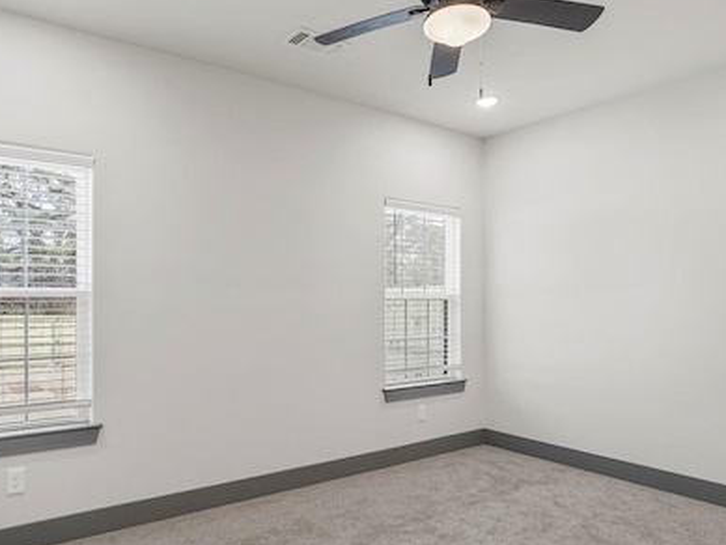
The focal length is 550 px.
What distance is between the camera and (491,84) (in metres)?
3.95

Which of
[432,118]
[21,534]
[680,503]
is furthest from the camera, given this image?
[432,118]

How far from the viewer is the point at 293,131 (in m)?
3.84

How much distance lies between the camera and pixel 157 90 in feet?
10.5

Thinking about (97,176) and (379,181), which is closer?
(97,176)

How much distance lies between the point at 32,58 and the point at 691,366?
4413mm

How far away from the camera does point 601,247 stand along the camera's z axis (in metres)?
4.40

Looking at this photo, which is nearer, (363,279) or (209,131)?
(209,131)

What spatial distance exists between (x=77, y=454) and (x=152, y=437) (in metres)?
0.41

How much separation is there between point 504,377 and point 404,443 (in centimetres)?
117

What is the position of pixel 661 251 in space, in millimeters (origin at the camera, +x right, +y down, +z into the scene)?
(2034, -140, 4073)

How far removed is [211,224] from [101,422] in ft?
4.36

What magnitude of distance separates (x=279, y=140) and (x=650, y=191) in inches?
103

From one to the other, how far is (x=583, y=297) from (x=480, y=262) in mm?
974

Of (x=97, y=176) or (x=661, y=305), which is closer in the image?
(x=97, y=176)

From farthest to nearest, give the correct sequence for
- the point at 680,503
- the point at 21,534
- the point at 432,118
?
the point at 432,118
the point at 680,503
the point at 21,534

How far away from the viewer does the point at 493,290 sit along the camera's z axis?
5.12m

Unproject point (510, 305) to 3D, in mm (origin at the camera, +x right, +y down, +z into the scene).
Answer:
(1263, 293, 4982)

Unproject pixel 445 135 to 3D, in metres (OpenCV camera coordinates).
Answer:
(0.68, -1.18, 4.91)

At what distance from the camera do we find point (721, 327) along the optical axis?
378cm

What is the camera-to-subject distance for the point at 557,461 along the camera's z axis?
4543mm

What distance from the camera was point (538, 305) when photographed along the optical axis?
479 cm

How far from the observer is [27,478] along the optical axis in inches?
102
